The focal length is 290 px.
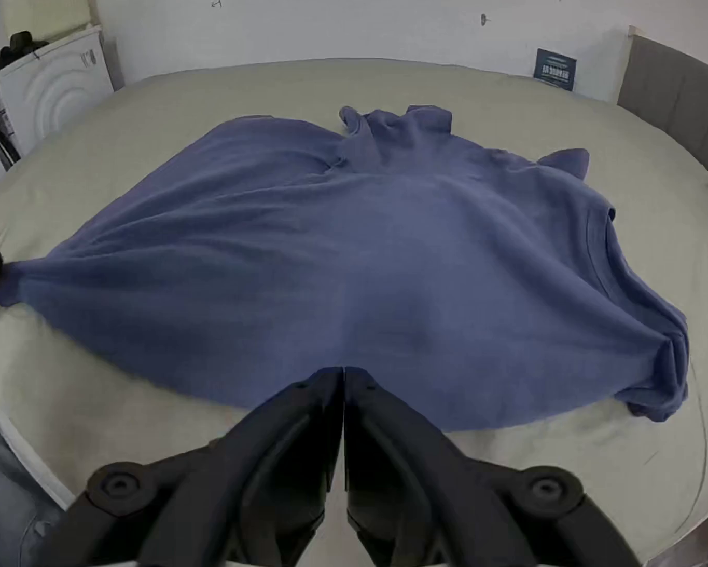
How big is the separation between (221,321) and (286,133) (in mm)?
257

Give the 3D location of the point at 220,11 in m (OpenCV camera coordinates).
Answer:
(-0.497, -0.991, 0.689)

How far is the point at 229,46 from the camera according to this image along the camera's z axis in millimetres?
808

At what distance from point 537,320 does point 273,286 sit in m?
0.198

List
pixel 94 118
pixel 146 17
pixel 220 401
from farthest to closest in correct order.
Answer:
pixel 146 17
pixel 94 118
pixel 220 401

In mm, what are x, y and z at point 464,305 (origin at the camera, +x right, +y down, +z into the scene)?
(79, 17, 203)

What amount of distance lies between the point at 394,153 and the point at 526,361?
0.261 m

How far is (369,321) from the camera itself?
0.196m

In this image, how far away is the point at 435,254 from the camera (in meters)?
0.228

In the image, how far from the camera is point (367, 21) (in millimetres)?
715

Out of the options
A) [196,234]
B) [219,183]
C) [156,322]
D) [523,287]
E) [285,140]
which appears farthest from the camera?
[285,140]

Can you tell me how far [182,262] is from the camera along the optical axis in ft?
0.709

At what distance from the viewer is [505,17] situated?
617 mm

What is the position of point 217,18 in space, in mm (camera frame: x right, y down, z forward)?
(-514, -972, 713)

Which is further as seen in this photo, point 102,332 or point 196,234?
point 196,234

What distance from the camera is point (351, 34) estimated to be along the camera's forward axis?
758mm

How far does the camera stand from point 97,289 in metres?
0.196

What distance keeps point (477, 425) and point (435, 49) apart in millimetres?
1080

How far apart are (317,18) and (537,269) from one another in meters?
1.054

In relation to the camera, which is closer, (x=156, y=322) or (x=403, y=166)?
(x=156, y=322)

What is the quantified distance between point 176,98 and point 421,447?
32.77 inches

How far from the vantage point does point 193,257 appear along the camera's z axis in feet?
0.720

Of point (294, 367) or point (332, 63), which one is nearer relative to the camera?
point (294, 367)
